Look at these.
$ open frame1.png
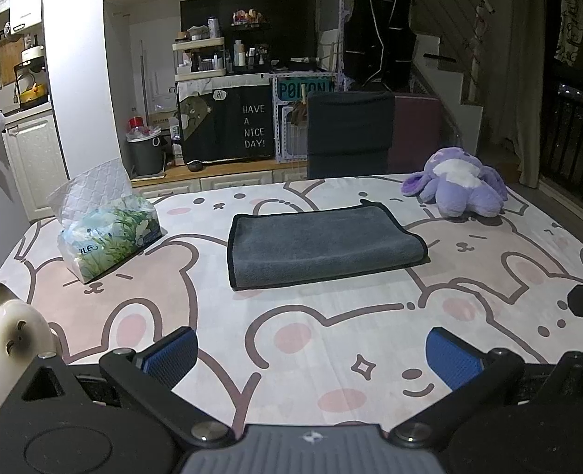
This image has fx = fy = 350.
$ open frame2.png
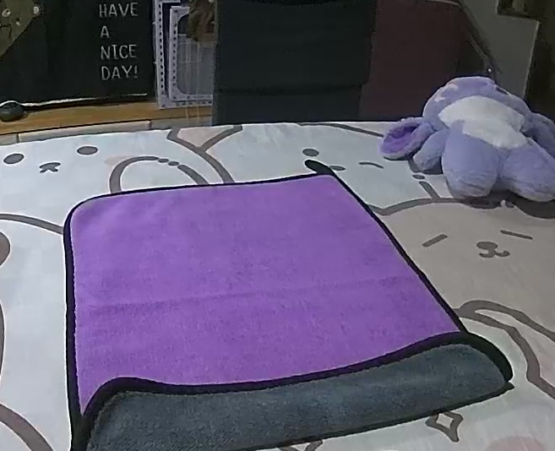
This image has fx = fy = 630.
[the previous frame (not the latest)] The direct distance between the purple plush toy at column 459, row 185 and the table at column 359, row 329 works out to 38.9 cm.
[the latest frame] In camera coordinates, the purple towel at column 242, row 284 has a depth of 49.7 cm.
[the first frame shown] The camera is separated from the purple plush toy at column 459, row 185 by 61.7 cm.
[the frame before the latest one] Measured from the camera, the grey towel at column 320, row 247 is 53.3 cm away.
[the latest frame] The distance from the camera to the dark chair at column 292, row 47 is 138.4 cm.
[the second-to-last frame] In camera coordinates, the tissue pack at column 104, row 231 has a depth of 49.1 cm.
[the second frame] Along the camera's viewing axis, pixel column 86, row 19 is 208.1 cm out.
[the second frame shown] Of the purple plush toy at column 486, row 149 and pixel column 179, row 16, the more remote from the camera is pixel column 179, row 16.
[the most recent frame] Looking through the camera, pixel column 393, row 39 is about 206.2 cm away.
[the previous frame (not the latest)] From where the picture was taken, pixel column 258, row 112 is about 212.4 cm away.
